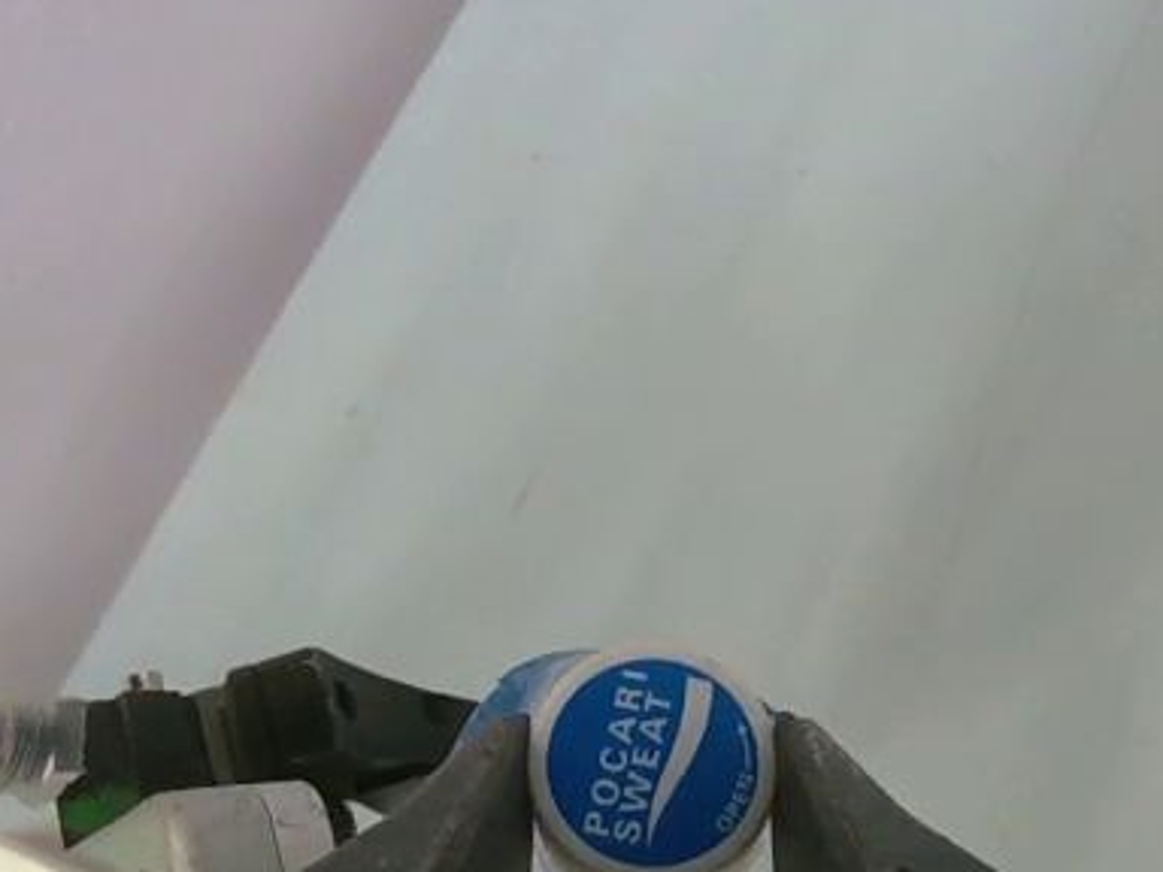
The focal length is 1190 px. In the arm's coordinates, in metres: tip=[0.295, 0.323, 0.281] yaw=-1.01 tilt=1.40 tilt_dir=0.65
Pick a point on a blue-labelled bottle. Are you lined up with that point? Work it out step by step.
Blue-labelled bottle: at (652, 749)
Spot straight below the gripper: (651, 746)
Gap right in the image ≈ 0.006 m
Gap up in the image ≈ -0.005 m
Image right, in the arm's axes = (cos(yaw), sin(yaw)) = (cos(-1.01), sin(-1.01)) = (0.532, -0.847)
Image up, in the arm's axes = (-sin(yaw), cos(yaw)) = (0.847, 0.532)
Move = gap right × image right + gap up × image up = 0.006 × (0.532, -0.847) + (-0.005) × (0.847, 0.532) = (-0.001, -0.008) m
New position = tip + move = (0.295, 0.323) + (-0.001, -0.008) = (0.294, 0.315) m
Length of the move = √((-0.001)² + (-0.008)²) = 0.008 m
Lined up (within 0.02 m)? 0.008 < 0.02, so yes
